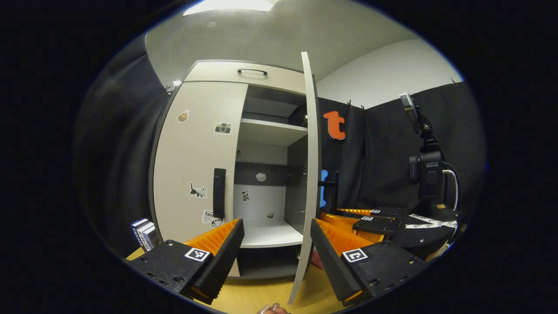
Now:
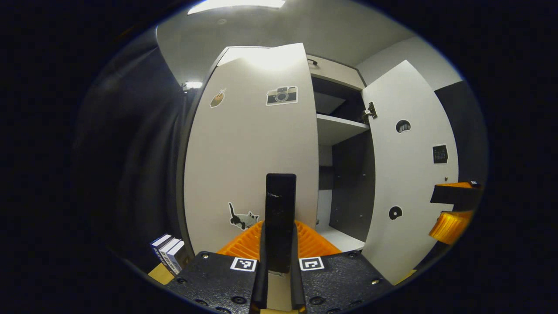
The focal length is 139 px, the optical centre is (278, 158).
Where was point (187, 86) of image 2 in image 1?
[172, 87]
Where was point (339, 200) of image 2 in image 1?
[289, 197]
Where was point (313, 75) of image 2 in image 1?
[260, 85]
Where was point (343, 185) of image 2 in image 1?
[292, 183]
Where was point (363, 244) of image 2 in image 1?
[303, 239]
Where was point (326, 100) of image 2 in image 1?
[280, 106]
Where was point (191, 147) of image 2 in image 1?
[160, 146]
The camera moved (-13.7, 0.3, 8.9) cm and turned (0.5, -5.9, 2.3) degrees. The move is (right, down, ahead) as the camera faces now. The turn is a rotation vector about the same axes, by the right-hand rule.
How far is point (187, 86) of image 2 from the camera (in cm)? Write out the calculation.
Match in image 1: (172, 87)
Lens distortion: too large to triangulate
Depth by eye: about 77.8 cm
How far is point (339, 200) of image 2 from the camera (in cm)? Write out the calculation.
Match in image 1: (289, 197)
Lens distortion: too large to triangulate
Depth by eye: about 53.5 cm
